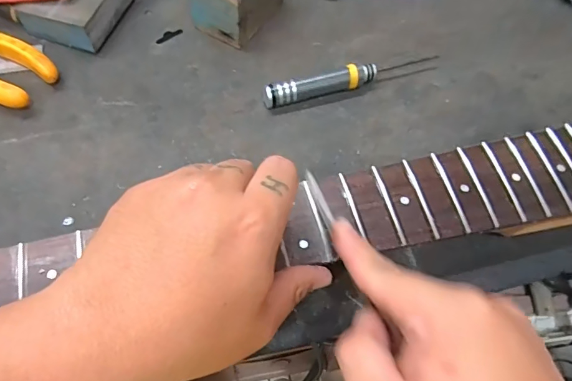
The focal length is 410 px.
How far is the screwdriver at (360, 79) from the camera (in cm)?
32.3
